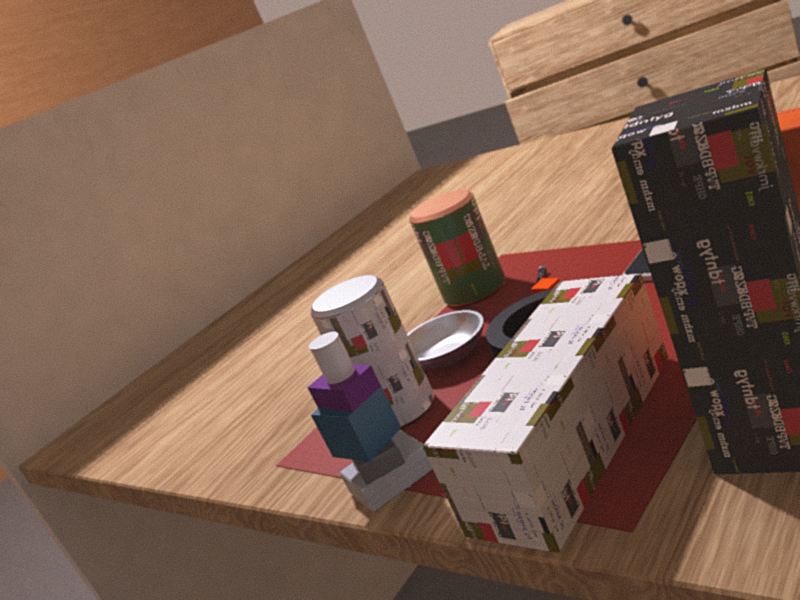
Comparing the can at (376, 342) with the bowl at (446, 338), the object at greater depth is the bowl.
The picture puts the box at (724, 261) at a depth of 15.1 inches.
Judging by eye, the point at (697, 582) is 15.2 inches from the camera.
